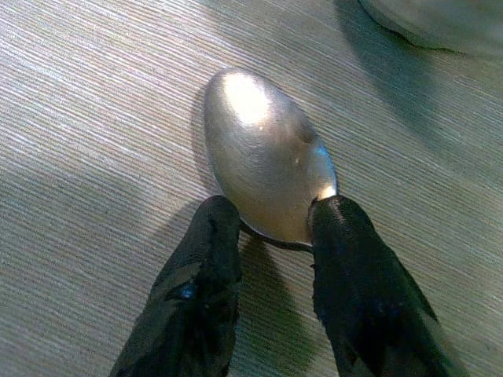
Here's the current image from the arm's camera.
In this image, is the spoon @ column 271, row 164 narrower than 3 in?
yes
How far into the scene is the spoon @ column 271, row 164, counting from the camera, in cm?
Depth: 11.3 cm.
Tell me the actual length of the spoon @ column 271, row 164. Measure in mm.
Roughly 60 mm at its longest.
